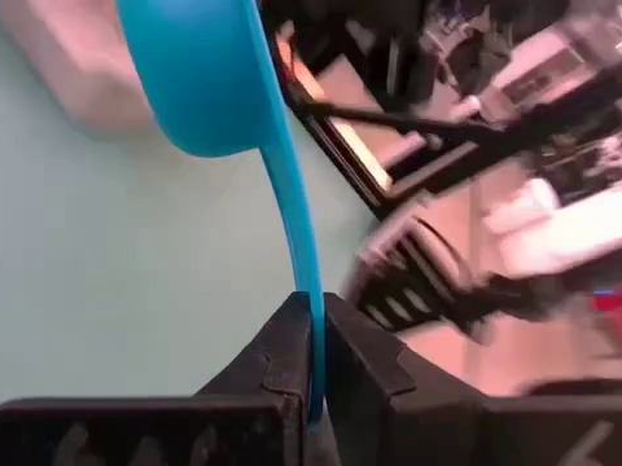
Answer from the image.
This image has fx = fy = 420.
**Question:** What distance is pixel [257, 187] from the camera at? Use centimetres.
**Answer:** It's about 52.2 centimetres away.

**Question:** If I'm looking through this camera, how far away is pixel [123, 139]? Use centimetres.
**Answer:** It's about 39.9 centimetres away.

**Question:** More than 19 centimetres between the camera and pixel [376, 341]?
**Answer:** nope

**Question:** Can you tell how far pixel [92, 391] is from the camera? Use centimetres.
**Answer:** 28.0 centimetres.

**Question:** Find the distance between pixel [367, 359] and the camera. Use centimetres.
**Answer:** Its depth is about 6.9 centimetres.

